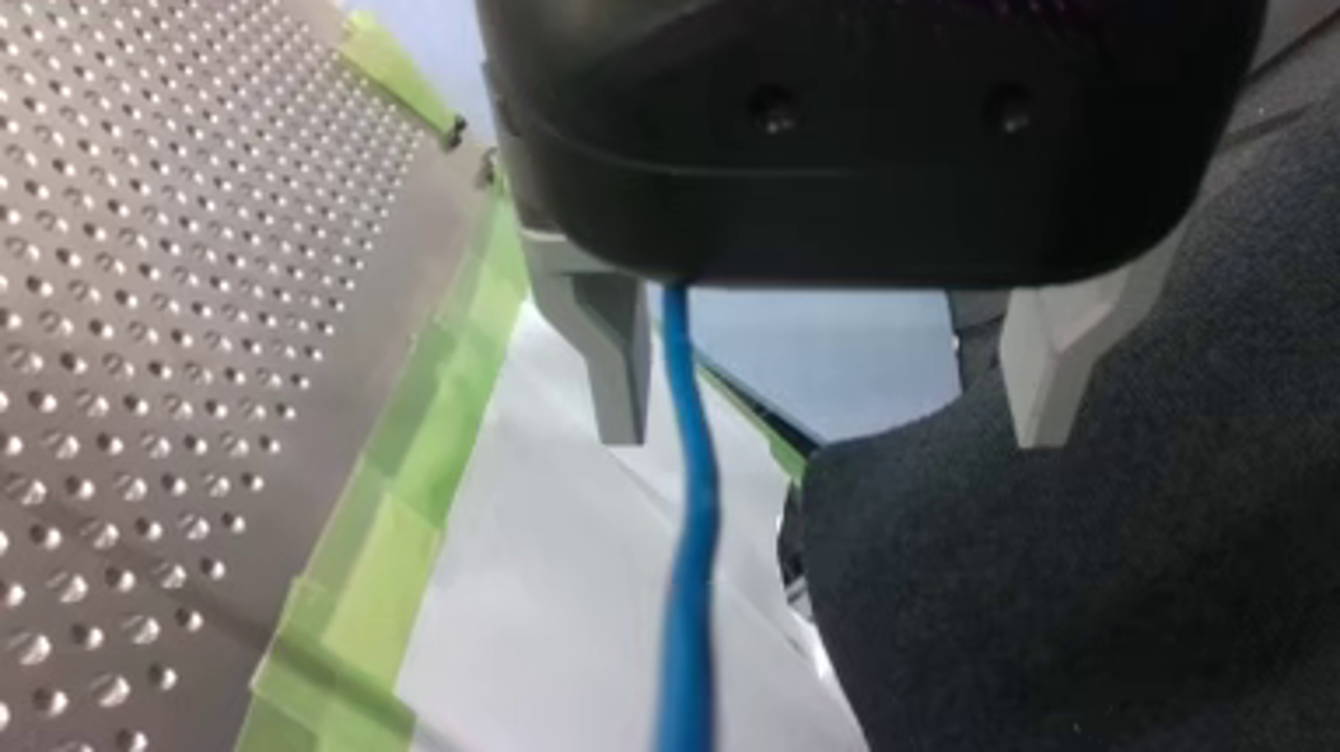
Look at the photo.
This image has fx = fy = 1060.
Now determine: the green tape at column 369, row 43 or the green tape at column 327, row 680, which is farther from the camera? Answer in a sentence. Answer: The more distant is the green tape at column 369, row 43.
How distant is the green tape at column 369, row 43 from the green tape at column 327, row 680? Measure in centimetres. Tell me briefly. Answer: Around 43.2 cm, point to point.
